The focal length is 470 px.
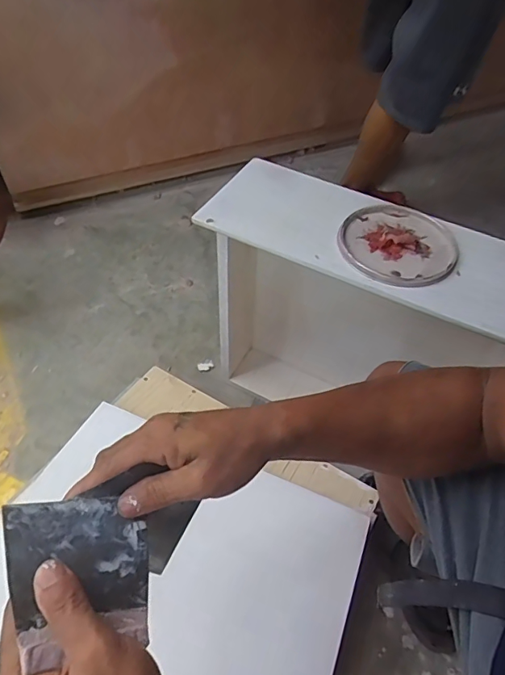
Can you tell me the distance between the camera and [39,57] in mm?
1089

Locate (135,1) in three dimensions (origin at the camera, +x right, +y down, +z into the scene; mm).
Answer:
(-244, -703, 1006)

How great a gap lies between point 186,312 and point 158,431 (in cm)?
83.7

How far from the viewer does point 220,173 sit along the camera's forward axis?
1500 millimetres

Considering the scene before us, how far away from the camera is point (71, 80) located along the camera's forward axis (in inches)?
45.46

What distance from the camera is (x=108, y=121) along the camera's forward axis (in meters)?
1.282

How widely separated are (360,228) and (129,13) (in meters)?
0.787

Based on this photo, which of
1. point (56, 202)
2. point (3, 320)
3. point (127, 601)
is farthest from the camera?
point (56, 202)

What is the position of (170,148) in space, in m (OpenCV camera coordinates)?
(-0.243, -0.560, 1.417)

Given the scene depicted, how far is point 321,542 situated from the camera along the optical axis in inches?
26.78

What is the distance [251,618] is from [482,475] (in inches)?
14.85

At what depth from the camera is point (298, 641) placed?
62.3 cm

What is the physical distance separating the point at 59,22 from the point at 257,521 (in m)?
1.092

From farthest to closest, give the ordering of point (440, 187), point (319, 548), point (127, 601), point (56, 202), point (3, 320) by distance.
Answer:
point (440, 187), point (56, 202), point (3, 320), point (319, 548), point (127, 601)

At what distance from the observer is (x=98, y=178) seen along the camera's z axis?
4.495ft

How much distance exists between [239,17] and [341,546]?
110.3cm

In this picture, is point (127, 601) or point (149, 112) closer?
point (127, 601)

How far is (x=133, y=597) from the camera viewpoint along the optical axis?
32.1cm

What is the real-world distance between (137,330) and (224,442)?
2.672ft

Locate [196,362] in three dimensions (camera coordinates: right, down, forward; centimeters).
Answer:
(-12.8, 5.7, 108.4)

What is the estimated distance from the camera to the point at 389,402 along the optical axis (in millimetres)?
395

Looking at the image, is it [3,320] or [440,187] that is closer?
[3,320]

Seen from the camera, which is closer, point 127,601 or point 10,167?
point 127,601
